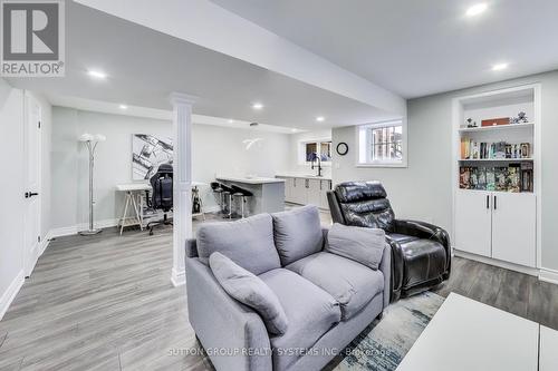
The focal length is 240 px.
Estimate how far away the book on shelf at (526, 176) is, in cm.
302.5
